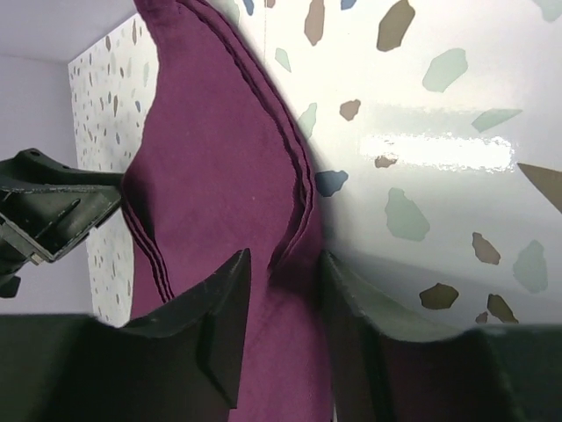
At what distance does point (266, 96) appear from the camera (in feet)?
0.535

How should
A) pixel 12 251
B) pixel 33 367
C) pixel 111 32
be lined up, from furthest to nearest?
pixel 111 32
pixel 12 251
pixel 33 367

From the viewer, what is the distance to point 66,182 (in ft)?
1.034

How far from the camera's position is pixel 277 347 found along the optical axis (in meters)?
0.170

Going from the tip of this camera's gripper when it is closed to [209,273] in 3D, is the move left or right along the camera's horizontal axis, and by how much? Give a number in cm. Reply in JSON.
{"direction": "left", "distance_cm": 5.1}

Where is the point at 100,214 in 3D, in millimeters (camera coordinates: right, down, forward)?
(-166, -2, 303)

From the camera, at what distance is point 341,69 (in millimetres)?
133

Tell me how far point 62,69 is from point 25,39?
16.9 centimetres

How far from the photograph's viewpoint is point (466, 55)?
0.321 ft

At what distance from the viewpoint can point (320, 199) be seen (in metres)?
0.150

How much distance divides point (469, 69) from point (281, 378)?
0.153 m

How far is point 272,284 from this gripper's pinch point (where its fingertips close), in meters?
0.020

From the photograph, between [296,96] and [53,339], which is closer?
[53,339]

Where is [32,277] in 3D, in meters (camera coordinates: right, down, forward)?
(-0.484, 0.115, 0.647)

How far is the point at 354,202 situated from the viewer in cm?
13.6

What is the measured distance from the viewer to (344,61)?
5.16 inches

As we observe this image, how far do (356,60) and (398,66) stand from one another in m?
0.018

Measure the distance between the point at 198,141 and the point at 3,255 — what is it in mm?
236

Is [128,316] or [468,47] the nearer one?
[468,47]

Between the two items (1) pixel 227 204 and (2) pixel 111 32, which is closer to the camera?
(1) pixel 227 204

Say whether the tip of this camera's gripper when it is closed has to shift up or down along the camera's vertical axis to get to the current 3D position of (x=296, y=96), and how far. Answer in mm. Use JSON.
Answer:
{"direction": "up", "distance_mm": 71}

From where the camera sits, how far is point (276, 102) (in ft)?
0.521

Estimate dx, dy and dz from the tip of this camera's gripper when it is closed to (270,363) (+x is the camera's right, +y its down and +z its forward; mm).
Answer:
(-7, 57, 27)

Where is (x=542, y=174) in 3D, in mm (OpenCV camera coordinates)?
(65, -11, 88)

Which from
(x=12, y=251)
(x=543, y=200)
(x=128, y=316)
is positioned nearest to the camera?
(x=543, y=200)

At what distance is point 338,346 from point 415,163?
64 millimetres

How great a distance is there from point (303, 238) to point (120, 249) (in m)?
0.366
